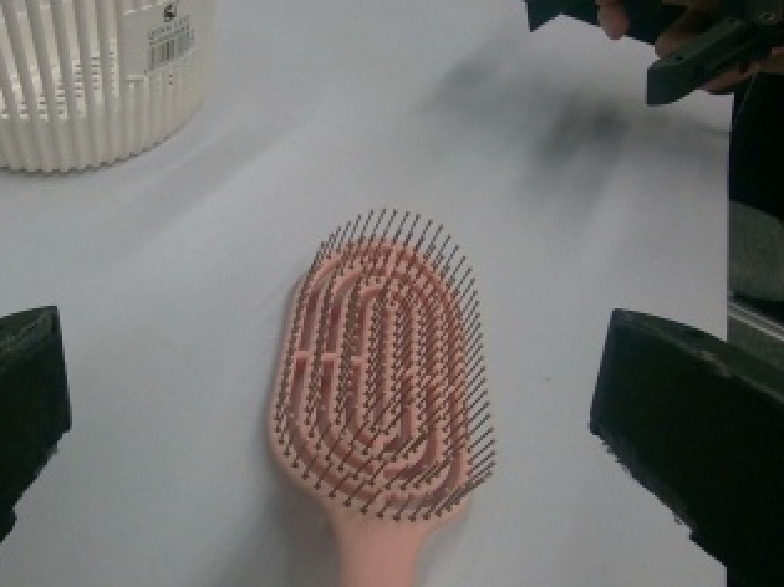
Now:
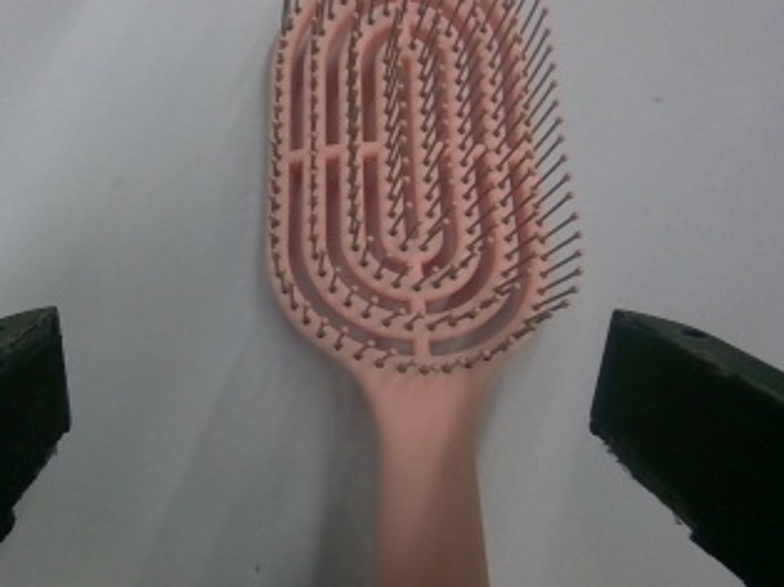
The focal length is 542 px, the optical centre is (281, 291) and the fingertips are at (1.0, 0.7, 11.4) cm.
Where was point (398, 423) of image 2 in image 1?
[356, 553]
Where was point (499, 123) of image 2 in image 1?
[443, 365]
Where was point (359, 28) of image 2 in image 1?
[360, 284]
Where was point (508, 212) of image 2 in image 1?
[446, 423]
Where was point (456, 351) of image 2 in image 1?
[405, 509]
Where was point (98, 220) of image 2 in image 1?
[141, 362]
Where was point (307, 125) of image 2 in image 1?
[314, 336]
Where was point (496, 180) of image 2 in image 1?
[439, 402]
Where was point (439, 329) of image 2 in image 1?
[393, 490]
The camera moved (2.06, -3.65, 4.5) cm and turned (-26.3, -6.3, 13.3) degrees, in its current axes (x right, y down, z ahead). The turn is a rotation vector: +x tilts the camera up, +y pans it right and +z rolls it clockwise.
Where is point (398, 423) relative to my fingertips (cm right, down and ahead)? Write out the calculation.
Match in image 1: (356, 553)
Lens distortion: small
With the camera's turn undone = (356, 553) rotated by (26.3, 6.3, -13.3) degrees = (435, 262)
Disparity in y = 262 - 423 = -161 px
Pixels from centre = 262 - 291 = -29 px
Depth = (focal length · move down - pixels from centre · move ahead) / disparity = (542 · (-3.65) - (-29) · 4.5) / (-161) = (-1978.3 - (-130.5)) / (-161) = -1847.8 / (-161) = 11.5 cm
Right of the camera = (x - centre x) · depth / focal length = (398 - 281) · 11.5 / 542 = 2.5 cm
Down from the camera = (y - centre y) · depth / focal length = (423 - 291) · 11.5 / 542 = 2.8 cm
From the fingertips = (right, down, depth) - fingertips = (2.5, 2.8, 11.5) - (1.0, 0.7, 11.4) = (1.5, 2.1, 0.1) cm
Would the fingertips close on that exact spot? no
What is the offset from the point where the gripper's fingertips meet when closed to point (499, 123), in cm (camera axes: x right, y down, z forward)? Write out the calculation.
Match in image 1: (443, 365)
Lens distortion: small
With the camera's turn undone = (443, 365) rotated by (26.3, 6.3, -13.3) degrees = (507, 56)
Disparity in y = 56 - 123 = -67 px
Pixels from centre = 56 - 291 = -235 px
Depth = (focal length · move down - pixels from centre · move ahead) / disparity = (542 · (-3.65) - (-235) · 4.5) / (-67) = (-1978.3 - (-1057.5)) / (-67) = -920.8 / (-67) = 13.7 cm
Right of the camera = (x - centre x) · depth / focal length = (499 - 281) · 13.7 / 542 = 5.5 cm
Down from the camera = (y - centre y) · depth / focal length = (123 - 291) · 13.7 / 542 = -4.2 cm
From the fingertips = (right, down, depth) - fingertips = (5.5, -4.2, 13.7) - (1.0, 0.7, 11.4) = (4.5, -4.9, 2.3) cm
Would the fingertips close on that exact spot? no
